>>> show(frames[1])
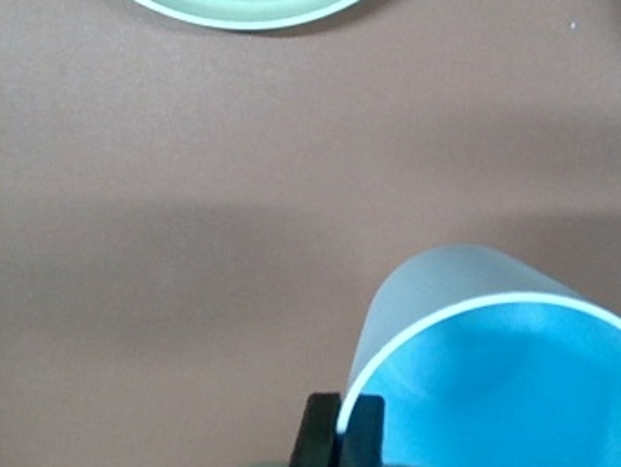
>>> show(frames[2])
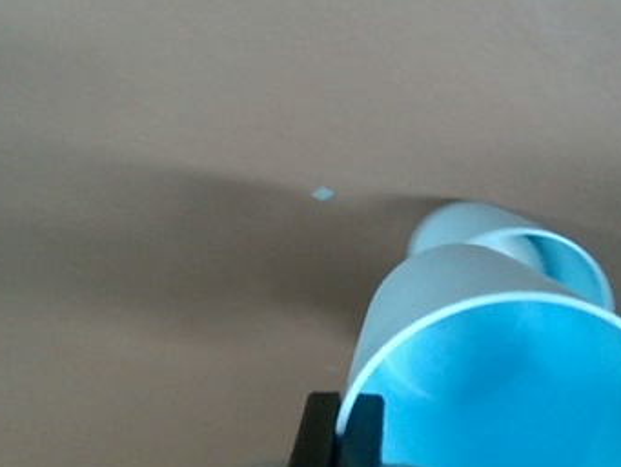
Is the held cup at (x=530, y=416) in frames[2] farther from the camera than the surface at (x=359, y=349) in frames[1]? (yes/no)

yes

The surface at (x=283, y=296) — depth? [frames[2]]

13.5 inches

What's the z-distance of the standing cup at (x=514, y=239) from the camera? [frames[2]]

12.5 inches

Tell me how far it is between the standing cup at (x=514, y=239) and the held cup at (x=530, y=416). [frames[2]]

5.1 inches

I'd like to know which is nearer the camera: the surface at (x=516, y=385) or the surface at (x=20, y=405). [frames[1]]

the surface at (x=516, y=385)

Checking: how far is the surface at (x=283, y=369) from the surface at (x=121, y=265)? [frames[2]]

3.6 inches

